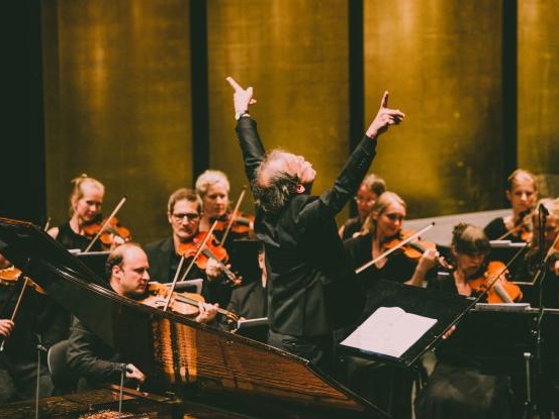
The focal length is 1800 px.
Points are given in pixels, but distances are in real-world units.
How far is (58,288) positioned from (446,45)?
32.8 feet

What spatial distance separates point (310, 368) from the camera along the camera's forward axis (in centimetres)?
451

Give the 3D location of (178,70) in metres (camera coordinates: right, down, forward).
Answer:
(-0.78, -1.07, 13.81)

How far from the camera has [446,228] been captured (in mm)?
14546

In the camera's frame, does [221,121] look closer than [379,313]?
No

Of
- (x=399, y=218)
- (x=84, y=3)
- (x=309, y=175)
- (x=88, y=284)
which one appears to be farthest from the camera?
(x=84, y=3)

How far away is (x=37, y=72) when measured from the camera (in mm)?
12817

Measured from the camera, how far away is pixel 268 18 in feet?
46.3

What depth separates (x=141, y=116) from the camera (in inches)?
539

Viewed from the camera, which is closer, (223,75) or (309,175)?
(309,175)

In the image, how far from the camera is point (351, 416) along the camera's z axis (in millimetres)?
4940

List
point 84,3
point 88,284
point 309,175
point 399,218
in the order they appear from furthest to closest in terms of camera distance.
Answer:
1. point 84,3
2. point 399,218
3. point 309,175
4. point 88,284

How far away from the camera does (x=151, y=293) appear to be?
810cm

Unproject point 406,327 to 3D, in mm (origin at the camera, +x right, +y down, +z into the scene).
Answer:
(468, 434, 6602)

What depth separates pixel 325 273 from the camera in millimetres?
6612

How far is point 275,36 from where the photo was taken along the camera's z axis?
46.4ft

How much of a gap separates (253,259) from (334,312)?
311cm

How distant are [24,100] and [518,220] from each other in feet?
12.3

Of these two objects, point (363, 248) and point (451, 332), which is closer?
point (451, 332)

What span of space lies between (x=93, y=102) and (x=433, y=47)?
318cm

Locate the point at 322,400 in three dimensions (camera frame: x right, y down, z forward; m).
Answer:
(0.12, 0.53, 5.00)

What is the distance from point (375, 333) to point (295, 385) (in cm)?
159

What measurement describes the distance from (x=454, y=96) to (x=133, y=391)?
9624 millimetres
